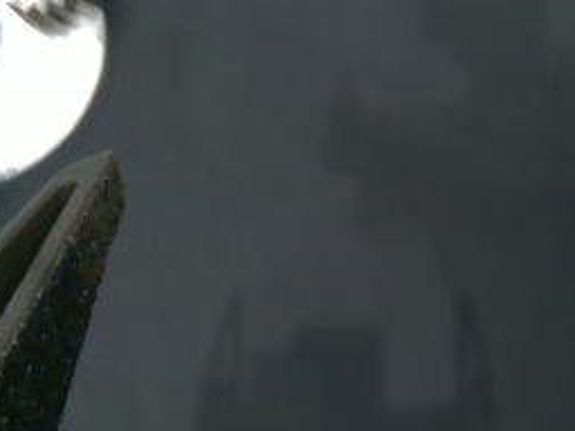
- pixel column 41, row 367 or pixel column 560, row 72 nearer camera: pixel column 41, row 367
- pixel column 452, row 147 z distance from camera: 0.35 m
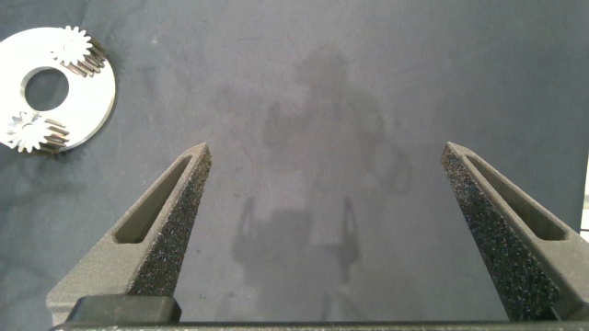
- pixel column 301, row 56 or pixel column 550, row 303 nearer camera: pixel column 550, row 303
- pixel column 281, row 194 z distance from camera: 0.33 m
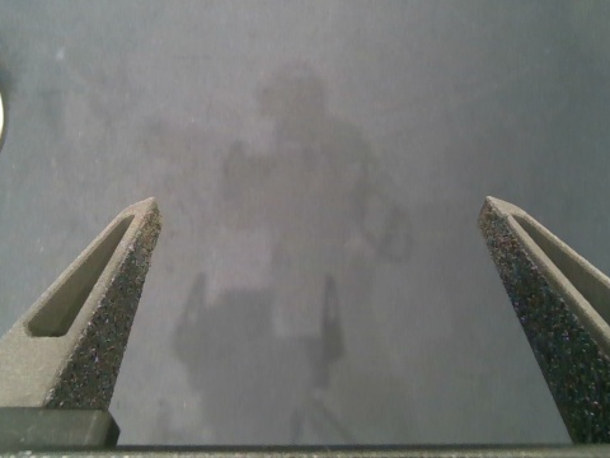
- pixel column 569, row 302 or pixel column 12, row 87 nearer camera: pixel column 569, row 302
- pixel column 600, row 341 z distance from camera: 0.08 m
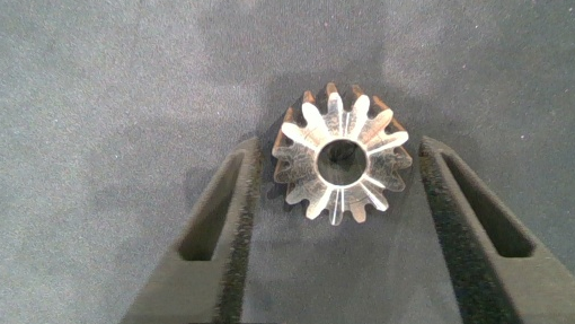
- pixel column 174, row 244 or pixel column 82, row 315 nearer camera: pixel column 174, row 244
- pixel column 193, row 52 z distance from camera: 0.13 m
